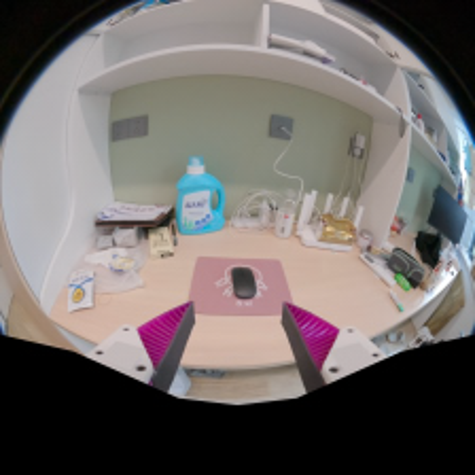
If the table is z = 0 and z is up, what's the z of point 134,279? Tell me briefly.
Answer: Relative to the table, the height of point 134,279 is 1.9 cm.
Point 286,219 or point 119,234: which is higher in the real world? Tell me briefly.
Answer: The one that's higher is point 286,219.
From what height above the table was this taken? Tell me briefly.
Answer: The camera is 36.5 cm above the table.
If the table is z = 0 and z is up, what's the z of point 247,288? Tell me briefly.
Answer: Point 247,288 is 1.8 cm above the table.
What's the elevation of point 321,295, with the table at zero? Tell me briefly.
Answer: Relative to the table, the height of point 321,295 is 0.0 cm.
